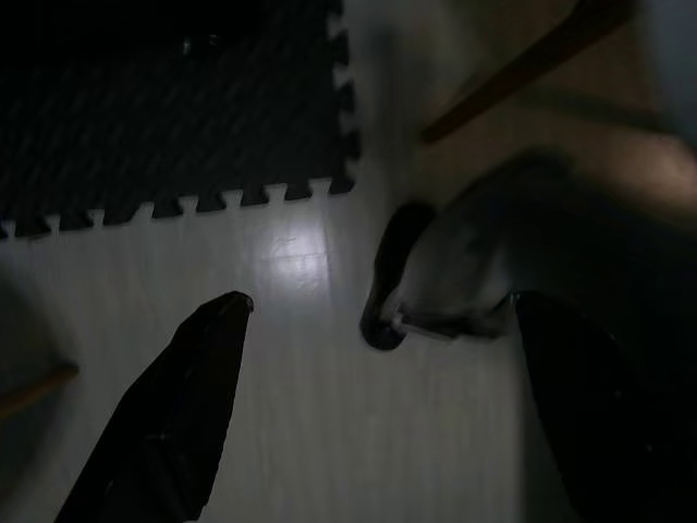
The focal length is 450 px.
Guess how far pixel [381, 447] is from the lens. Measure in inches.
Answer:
26.1 inches
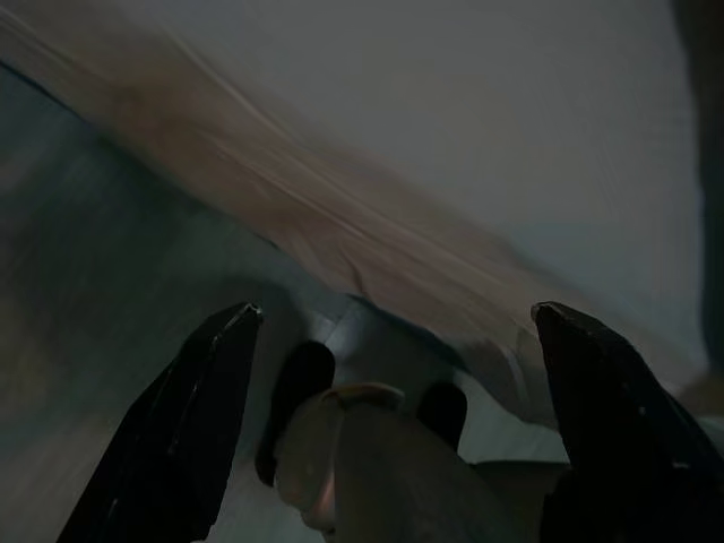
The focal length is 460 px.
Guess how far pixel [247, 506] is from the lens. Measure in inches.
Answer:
22.4 inches
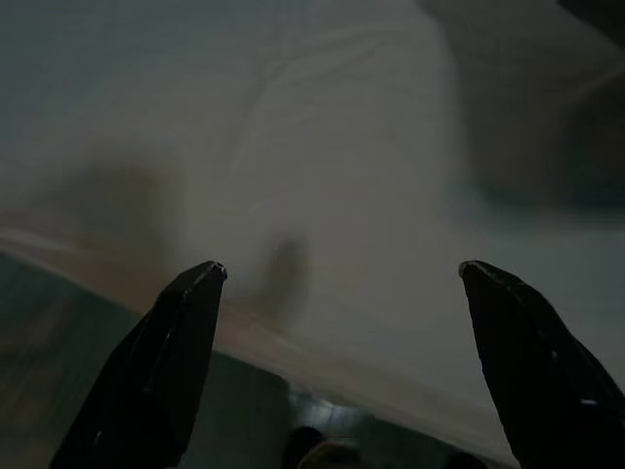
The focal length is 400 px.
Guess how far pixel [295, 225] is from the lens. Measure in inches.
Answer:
8.5 inches
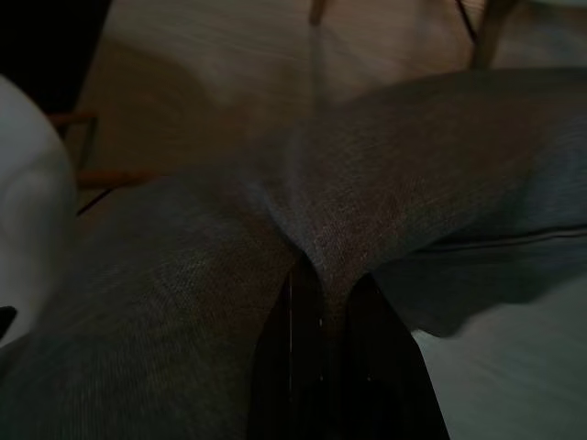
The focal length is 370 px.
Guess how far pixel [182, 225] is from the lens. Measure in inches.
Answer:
4.6 inches
